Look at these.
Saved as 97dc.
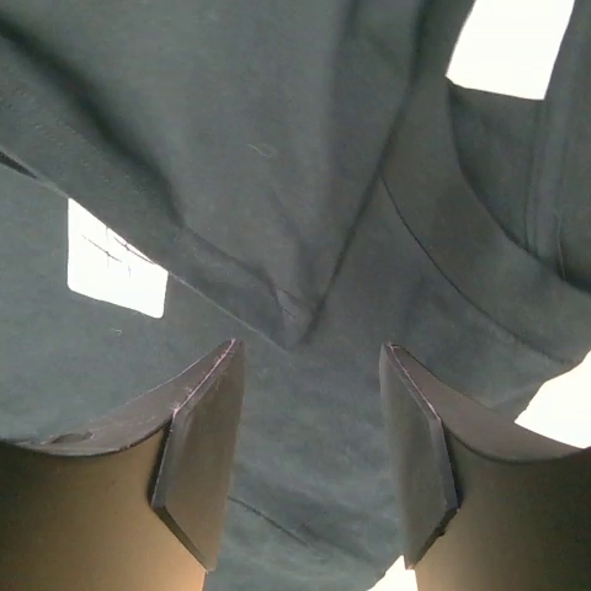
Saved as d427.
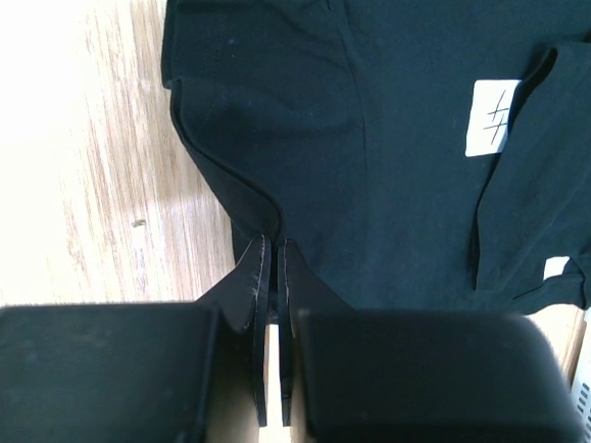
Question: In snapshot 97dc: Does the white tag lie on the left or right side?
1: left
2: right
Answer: 1

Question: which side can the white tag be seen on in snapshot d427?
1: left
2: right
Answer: 2

